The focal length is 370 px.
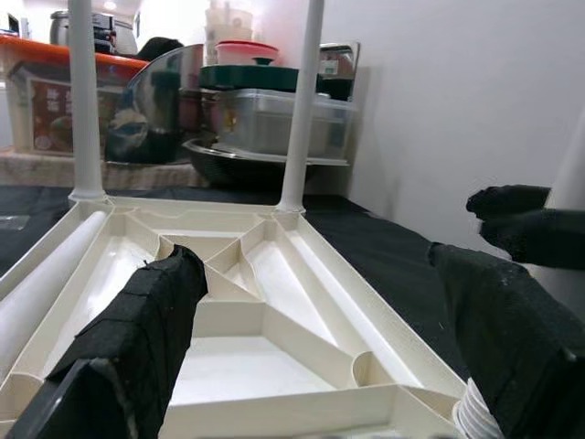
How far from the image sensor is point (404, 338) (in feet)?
1.064

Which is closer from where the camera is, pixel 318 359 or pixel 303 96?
pixel 318 359

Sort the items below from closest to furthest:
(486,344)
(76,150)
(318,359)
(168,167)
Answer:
(486,344), (318,359), (76,150), (168,167)

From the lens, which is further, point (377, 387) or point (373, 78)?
point (373, 78)

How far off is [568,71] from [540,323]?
588 millimetres

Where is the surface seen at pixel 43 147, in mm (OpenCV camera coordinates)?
(-611, -173, 898)

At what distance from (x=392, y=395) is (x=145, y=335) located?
0.229m

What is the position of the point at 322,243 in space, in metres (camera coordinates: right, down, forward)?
(0.038, 0.034, 0.514)

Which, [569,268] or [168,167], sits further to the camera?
[168,167]

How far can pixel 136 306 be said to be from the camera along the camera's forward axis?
0.070 metres

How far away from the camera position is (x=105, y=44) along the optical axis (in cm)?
93.8

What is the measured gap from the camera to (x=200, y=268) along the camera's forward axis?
102 millimetres

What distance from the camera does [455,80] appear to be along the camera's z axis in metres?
0.645

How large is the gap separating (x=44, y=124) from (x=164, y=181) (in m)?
0.303

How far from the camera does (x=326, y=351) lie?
294 millimetres

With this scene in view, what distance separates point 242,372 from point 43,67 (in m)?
0.918

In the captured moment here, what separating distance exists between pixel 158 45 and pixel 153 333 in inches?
45.57

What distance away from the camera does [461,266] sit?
3.48 inches

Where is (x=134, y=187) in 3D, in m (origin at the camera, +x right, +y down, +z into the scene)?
(-0.415, -0.083, 0.964)

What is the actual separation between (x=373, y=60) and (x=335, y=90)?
10.4 cm

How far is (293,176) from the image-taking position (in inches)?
24.61

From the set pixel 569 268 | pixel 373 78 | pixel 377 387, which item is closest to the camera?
pixel 569 268

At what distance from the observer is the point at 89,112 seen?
508mm
